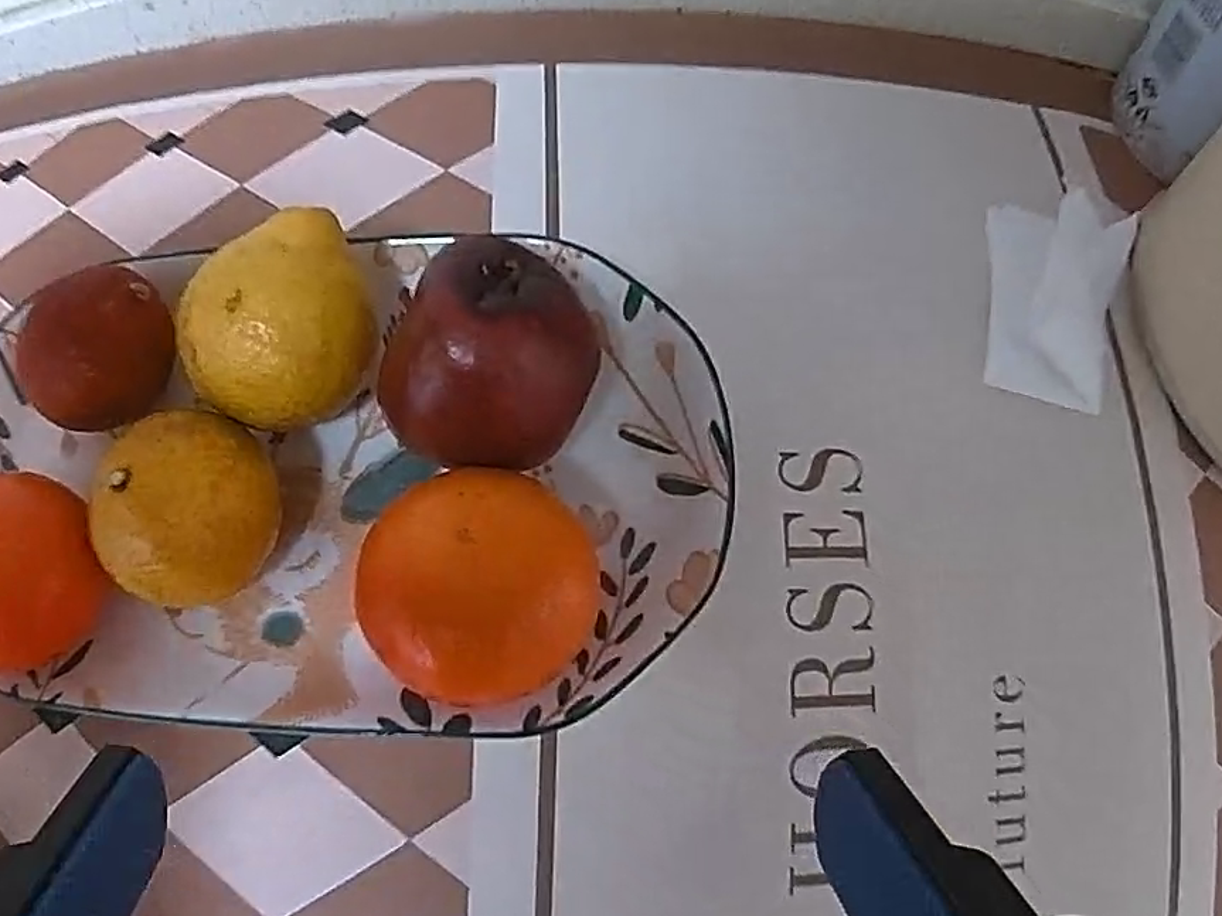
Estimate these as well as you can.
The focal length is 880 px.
the pomegranate breadth ... 5 cm
measured depth of the pomegranate ... 22 cm
range to the white tissue ... 26 cm
